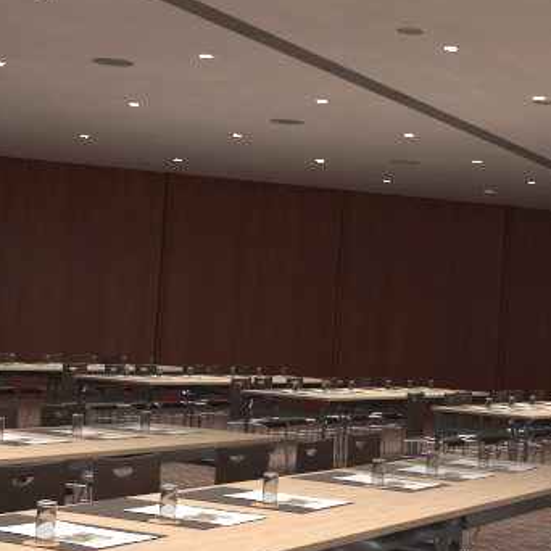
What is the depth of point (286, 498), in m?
5.33
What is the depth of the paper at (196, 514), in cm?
475.6
